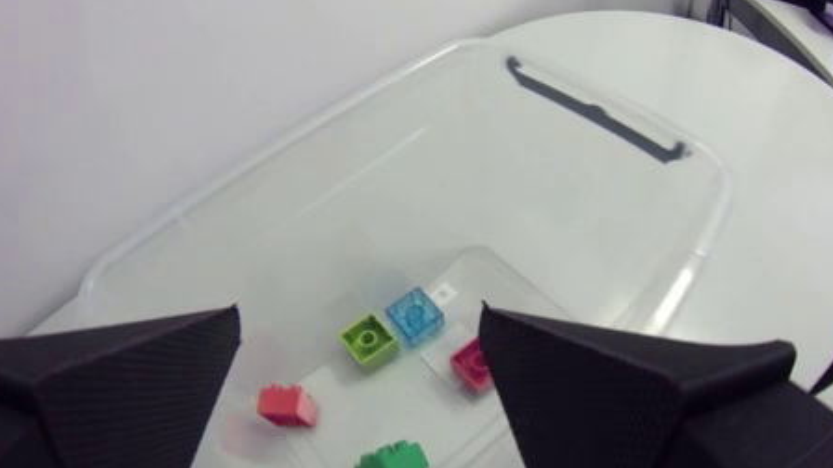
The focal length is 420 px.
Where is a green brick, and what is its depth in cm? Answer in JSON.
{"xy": [369, 340], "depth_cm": 30.1}
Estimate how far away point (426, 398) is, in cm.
27.7
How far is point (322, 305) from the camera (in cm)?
27.1
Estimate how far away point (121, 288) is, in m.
0.176
